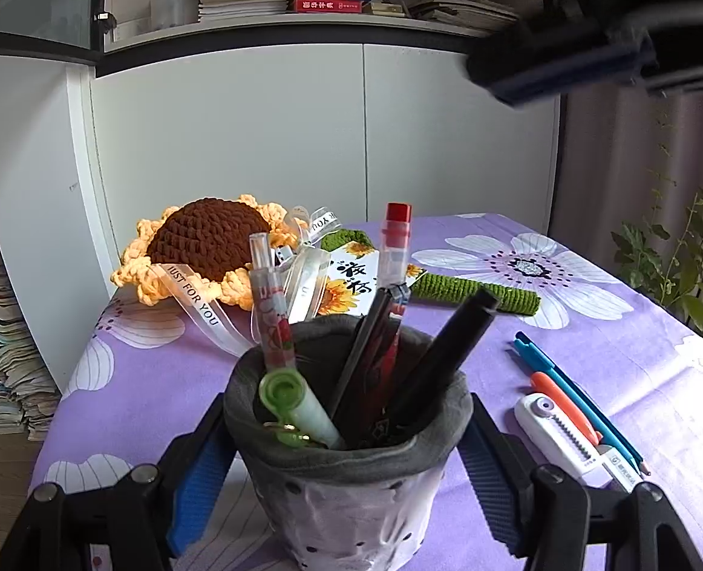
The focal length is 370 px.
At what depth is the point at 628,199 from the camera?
0.680 meters

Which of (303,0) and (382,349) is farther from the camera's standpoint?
(303,0)

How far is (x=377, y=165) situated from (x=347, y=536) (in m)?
0.704

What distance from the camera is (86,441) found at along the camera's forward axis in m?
0.180

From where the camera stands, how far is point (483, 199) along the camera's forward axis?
0.827 metres

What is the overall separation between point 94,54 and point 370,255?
61.0 centimetres

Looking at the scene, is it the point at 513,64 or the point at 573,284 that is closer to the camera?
the point at 513,64

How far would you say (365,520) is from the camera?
84mm

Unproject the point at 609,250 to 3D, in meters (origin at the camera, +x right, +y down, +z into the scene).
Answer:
(0.644, -0.096, 0.764)

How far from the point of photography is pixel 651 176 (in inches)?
23.71

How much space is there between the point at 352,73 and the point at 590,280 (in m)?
0.540

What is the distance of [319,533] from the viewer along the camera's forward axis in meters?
0.089

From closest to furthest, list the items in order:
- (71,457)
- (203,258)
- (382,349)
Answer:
(382,349) < (71,457) < (203,258)

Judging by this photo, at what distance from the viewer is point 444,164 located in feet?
2.487

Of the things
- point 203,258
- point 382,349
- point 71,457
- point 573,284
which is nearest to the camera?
point 382,349

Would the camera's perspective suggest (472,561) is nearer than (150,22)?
Yes

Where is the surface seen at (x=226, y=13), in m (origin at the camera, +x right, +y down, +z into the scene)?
(-0.239, -0.529, 0.545)

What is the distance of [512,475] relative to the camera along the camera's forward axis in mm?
73

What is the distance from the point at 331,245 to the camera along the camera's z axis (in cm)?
37.1

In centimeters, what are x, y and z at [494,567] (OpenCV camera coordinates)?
(6.5, 12.5, 12.1)

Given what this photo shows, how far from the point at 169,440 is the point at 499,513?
19.3 cm

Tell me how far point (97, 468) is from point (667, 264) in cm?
89.1

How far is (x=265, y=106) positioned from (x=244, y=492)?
2.041 feet
